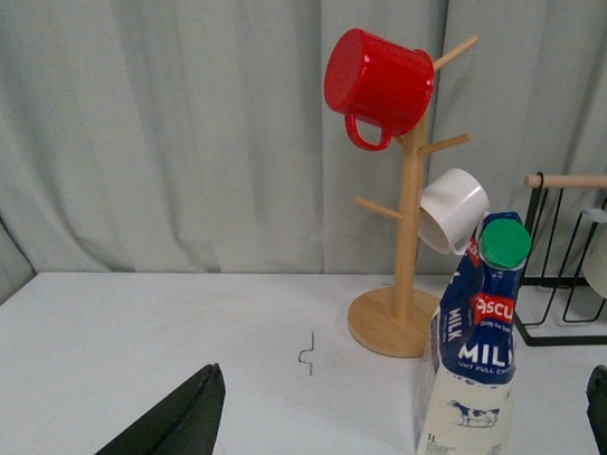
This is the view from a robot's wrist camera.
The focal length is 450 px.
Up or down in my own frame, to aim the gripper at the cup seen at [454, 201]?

Move the gripper down.

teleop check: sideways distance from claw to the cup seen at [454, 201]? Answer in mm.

91 millimeters right.

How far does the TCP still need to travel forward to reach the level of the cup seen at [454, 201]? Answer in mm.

It's 350 millimeters.

